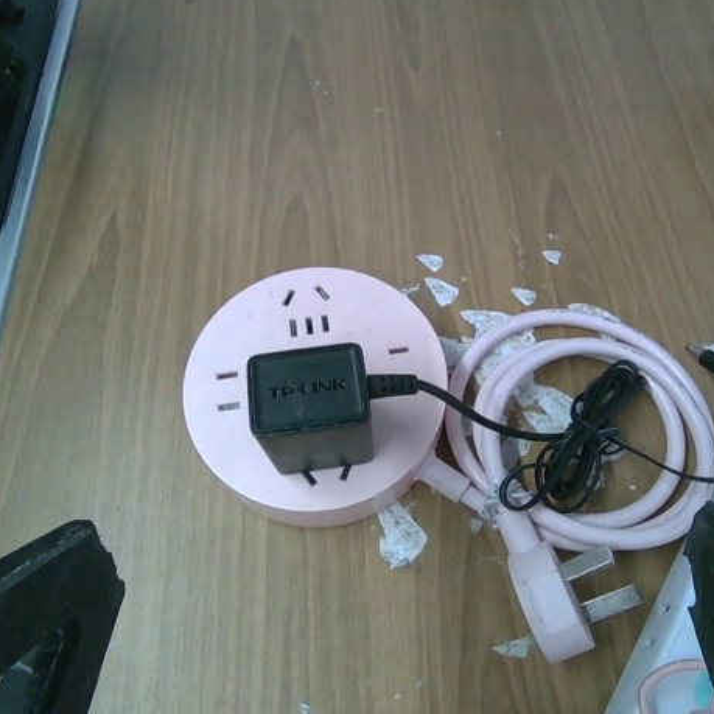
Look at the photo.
Horizontally, the round pink socket is offset from the gripper to the left.
The along-axis distance from the fingertips to the round pink socket works out to 6.1 inches.
